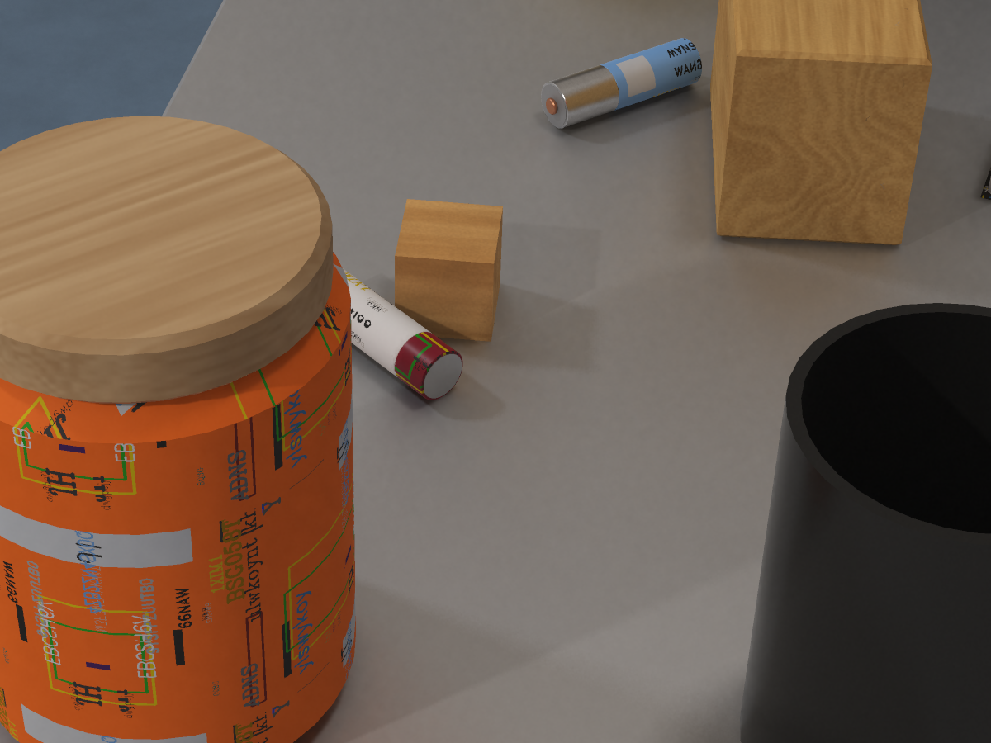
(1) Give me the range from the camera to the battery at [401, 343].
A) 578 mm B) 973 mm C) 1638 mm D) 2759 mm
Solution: A
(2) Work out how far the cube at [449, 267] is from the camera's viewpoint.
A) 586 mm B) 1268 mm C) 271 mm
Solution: A
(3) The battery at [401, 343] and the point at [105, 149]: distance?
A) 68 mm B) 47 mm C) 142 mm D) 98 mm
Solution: C
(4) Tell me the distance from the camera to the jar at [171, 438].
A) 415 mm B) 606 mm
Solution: A
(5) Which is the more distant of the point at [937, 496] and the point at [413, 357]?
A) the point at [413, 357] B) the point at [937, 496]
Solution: A
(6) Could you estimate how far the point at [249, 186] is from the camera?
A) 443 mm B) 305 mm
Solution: A
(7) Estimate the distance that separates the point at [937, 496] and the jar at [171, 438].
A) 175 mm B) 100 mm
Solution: A
